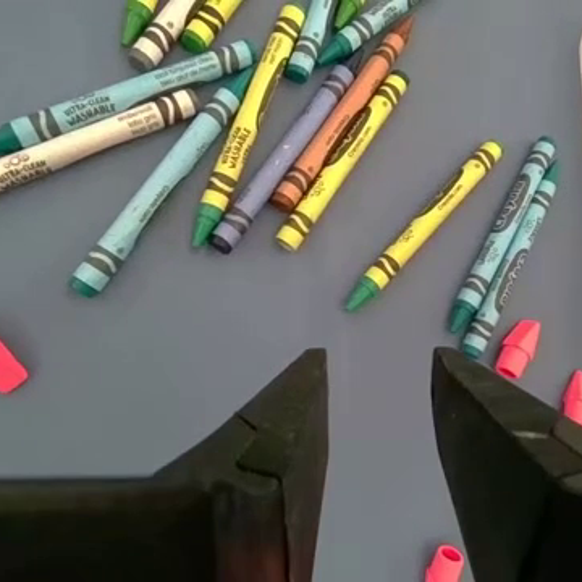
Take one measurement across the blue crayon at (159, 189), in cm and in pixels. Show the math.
True span: about 9.3 cm
Endpoints: (78, 294), (253, 69)
Span in the image = sqrt((253 - 78)^2 + (294 - 69)^2) = 285 px
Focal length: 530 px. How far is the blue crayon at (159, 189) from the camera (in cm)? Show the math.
Distance = focal length * true span / span in the image = 530 * 9.3 / 285 = 17.3 cm
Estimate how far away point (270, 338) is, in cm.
18.2
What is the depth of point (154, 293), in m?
0.170
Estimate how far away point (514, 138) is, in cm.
22.0
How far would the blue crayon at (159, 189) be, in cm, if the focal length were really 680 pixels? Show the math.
Distance = focal length * true span / span in the image = 680 * 9.3 / 285 = 22.2 cm
